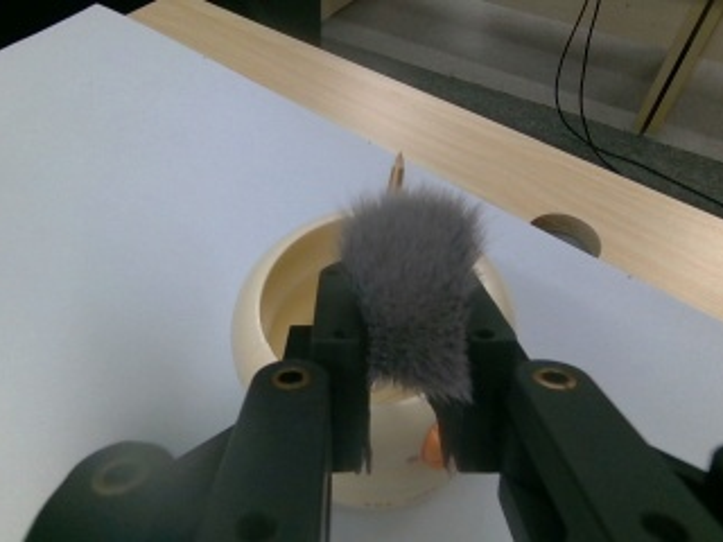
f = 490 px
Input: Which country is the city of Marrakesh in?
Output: Marrakesh is in Morocco.
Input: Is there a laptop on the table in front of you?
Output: No, I don't see a laptop on the table.
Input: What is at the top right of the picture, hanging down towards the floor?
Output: Thin black cables.
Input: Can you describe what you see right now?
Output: My dark gripper is holding something grey and fluffy over a cream-coloured round container on a white surface with a wooden edge, with black cables in the background.
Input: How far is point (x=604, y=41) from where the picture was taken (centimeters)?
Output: It's 153.0 centimeters away.
